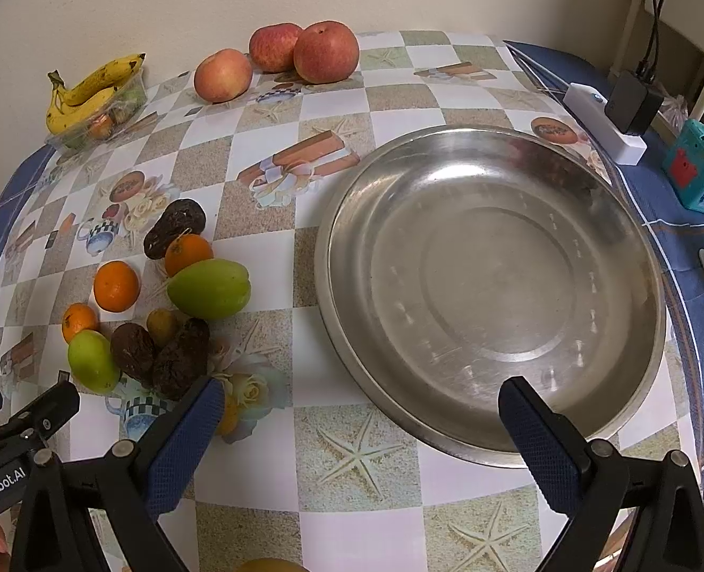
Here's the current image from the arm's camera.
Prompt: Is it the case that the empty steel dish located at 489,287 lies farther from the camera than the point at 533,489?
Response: Yes

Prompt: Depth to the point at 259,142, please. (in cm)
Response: 27.4 cm

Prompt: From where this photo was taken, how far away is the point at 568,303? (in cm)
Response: 18.4 cm

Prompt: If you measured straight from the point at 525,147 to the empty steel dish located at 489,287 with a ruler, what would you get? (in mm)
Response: 123 mm

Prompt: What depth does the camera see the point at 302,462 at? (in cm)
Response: 16.0 cm

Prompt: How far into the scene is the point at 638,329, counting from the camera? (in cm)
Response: 15.6 cm

